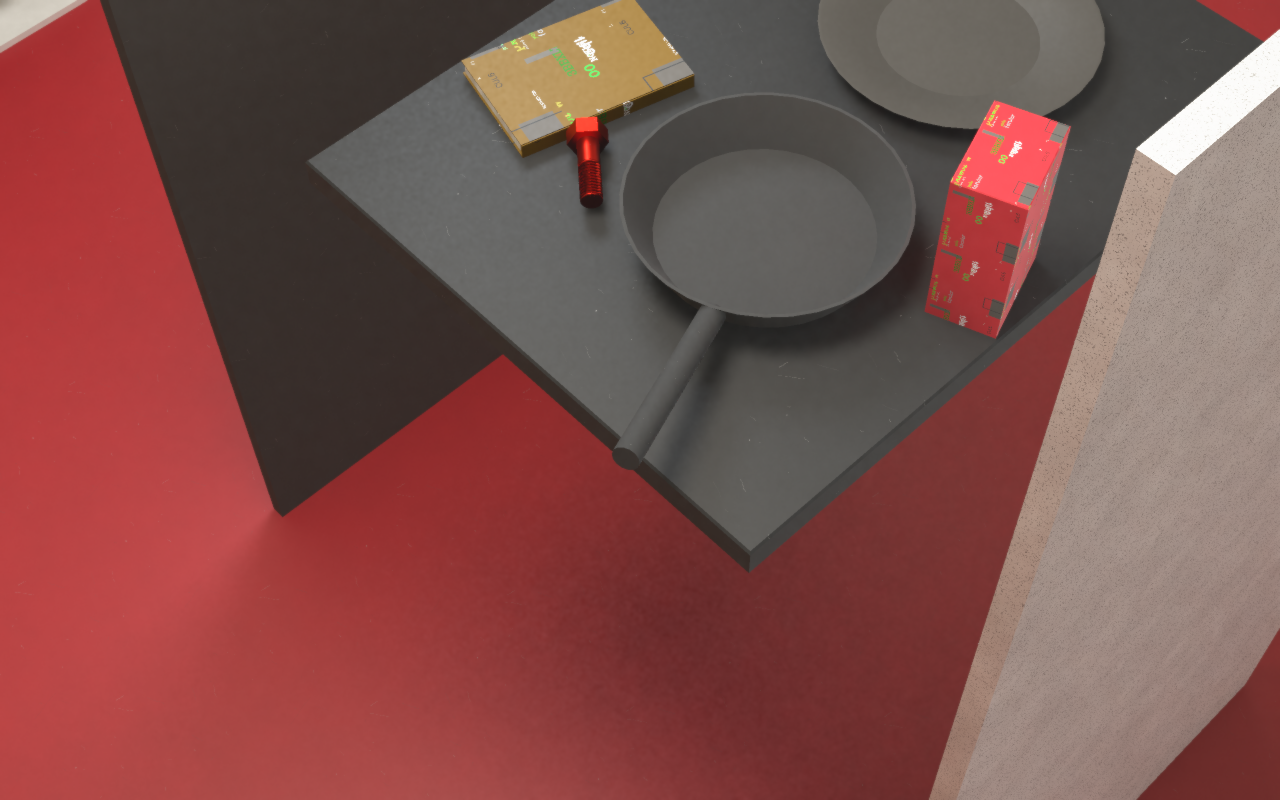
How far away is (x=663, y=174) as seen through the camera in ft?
4.944

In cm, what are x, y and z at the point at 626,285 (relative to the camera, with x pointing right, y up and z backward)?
(-1.1, 9.3, -145.9)

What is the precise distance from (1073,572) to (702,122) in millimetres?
595

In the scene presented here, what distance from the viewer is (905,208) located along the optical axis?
1454mm

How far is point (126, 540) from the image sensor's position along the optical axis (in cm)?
239.9

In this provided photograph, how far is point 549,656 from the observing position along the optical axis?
229.5cm

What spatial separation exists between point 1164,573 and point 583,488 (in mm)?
1220

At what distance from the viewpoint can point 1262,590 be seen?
179.2 cm

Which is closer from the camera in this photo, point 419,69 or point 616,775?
point 419,69

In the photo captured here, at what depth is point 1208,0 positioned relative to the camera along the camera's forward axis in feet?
9.737

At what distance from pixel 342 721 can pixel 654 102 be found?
1021 mm

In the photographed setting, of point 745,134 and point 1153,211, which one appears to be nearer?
point 1153,211

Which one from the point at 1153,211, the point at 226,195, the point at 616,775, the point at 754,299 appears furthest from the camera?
the point at 616,775

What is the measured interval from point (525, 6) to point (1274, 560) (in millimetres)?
1041

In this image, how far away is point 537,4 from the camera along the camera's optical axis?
212.1 cm

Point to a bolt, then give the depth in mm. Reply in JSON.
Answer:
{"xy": [588, 152], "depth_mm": 1509}

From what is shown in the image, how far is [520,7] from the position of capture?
6.896ft

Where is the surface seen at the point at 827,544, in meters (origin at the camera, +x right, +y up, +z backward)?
(0.250, -0.192, -2.385)

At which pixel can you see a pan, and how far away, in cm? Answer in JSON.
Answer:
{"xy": [758, 223], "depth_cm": 149.0}
